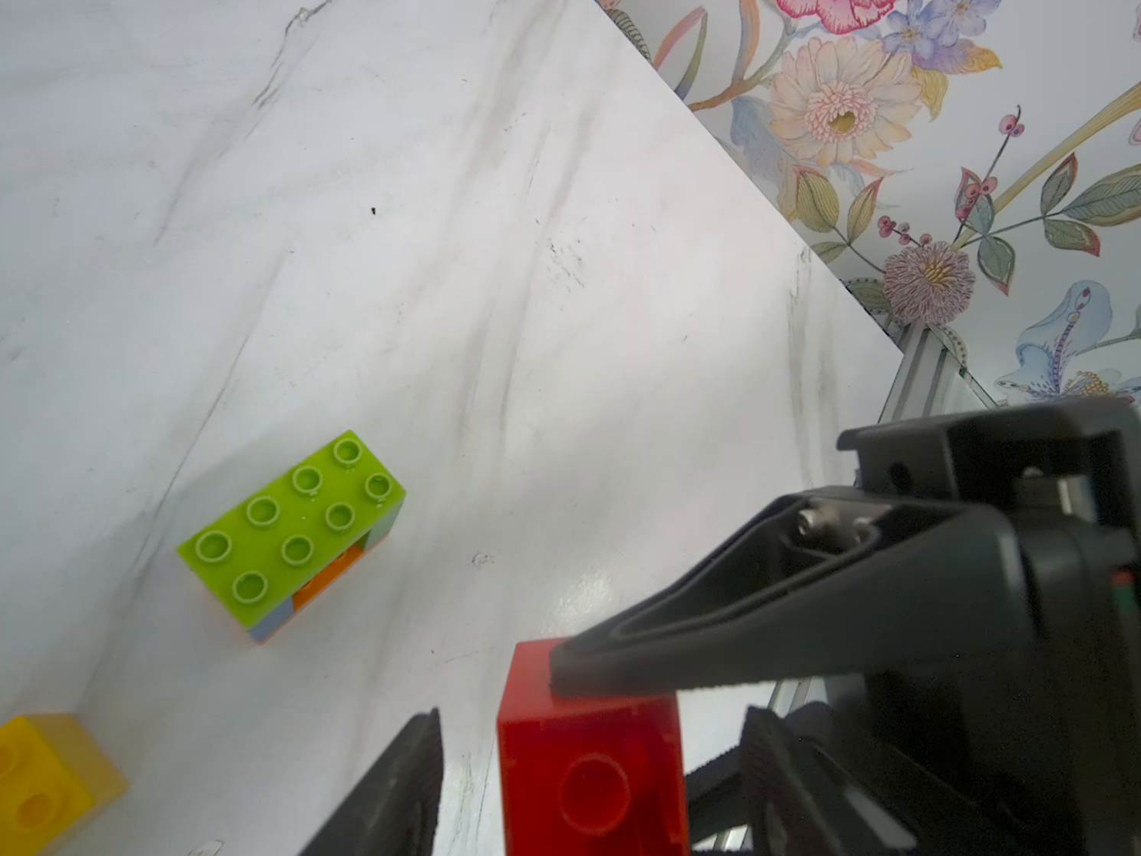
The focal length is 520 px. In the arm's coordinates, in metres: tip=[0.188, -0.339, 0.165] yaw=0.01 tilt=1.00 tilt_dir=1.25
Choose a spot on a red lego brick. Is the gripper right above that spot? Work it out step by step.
Red lego brick: at (594, 807)
Where the gripper would land: (595, 741)
Offset right in the image ≈ -0.004 m
Offset up in the image ≈ -0.009 m
Image right, in the arm's axes = (cos(yaw), sin(yaw)) = (cos(0.01), sin(0.01)) = (1.000, 0.010)
Image up, in the arm's axes = (-sin(yaw), cos(yaw)) = (-0.010, 1.000)
Move = offset right × image right + offset up × image up = -0.004 × (1.000, 0.010) + (-0.009) × (-0.010, 1.000) = (-0.004, -0.009) m
Goal = tip + move = (0.188, -0.339) + (-0.004, -0.009) = (0.184, -0.348) m
Distance to move = √((-0.004)² + (-0.009)²) = 0.010 m
Lined up (within 0.02 m)? 0.010 < 0.02, so yes
